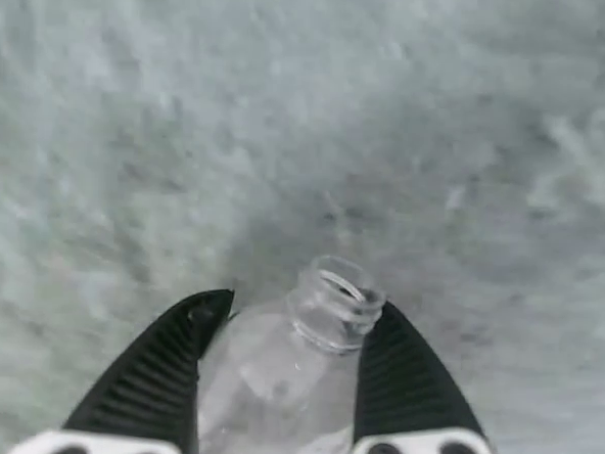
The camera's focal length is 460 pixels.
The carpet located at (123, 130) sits 11.0cm from the camera.
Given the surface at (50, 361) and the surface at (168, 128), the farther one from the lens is the surface at (50, 361).
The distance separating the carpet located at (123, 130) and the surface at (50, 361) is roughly 7.5cm.
